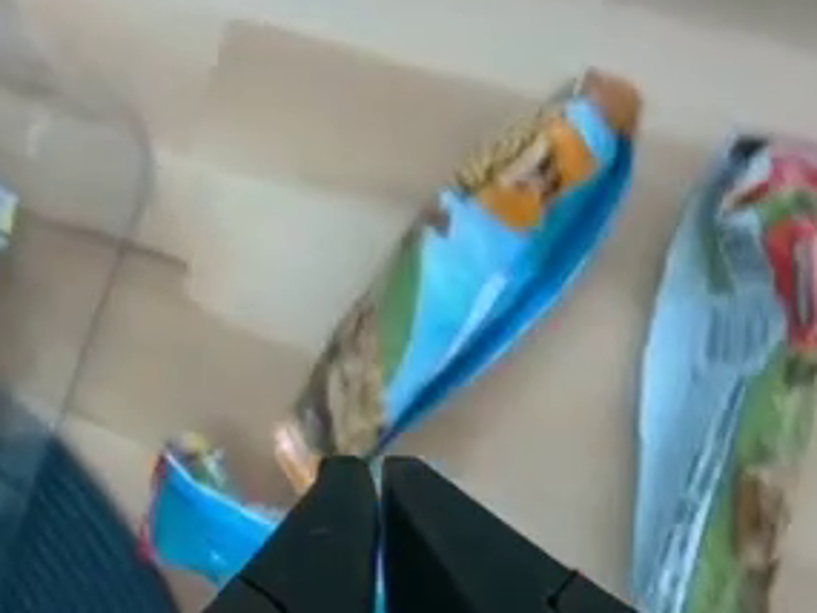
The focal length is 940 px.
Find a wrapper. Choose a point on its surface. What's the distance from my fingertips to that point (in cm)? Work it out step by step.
Where the fingertips would meet: at (395, 509), depth ≈ 10.9 cm
Wrapper: at (741, 333), depth ≈ 22.2 cm
Ahead = object depth − fingertip depth = 22.2 − 10.9 = 11.3 cm
Right of the fingertips ≈ 9.4 cm
Down from the fingertips ≈ -2.2 cm
Distance = √(ahead² + right² + down²) = √(11.3² + 9.4² + (-2.2)²) = 14.9 cm
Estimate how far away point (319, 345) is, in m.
0.27
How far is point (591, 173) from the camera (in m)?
0.23
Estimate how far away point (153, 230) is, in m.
0.28
